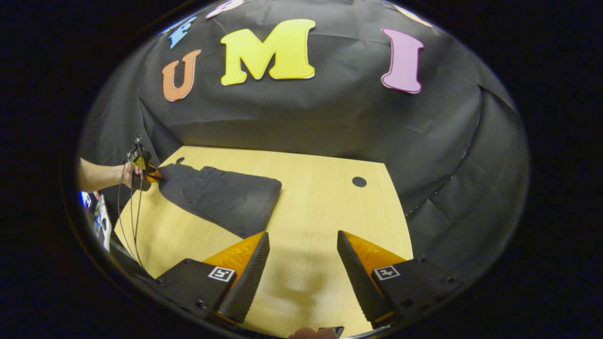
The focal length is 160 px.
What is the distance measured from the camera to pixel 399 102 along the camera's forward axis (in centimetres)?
37.3

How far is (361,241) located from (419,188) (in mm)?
678

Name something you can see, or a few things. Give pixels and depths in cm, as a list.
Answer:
- wooden table [311,207]: 45.8 cm

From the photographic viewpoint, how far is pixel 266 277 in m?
0.277

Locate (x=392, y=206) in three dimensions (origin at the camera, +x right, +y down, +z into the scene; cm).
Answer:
(30.4, 12.8, 43.8)

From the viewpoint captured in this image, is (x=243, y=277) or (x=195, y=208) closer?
(x=243, y=277)

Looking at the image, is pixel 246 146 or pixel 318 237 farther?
pixel 246 146

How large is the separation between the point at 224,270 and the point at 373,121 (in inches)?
21.87

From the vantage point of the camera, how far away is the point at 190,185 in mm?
460

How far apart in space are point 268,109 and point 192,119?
431 millimetres

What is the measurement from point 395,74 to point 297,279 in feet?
2.334

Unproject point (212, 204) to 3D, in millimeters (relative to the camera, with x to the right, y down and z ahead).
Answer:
(-265, 103, 386)

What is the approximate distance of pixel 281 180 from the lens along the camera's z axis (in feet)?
1.791

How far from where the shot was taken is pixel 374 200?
46.5 centimetres

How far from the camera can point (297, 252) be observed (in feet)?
1.112

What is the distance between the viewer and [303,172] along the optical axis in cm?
57.3

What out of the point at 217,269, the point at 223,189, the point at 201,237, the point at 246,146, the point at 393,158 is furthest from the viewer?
the point at 246,146

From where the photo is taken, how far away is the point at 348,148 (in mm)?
564
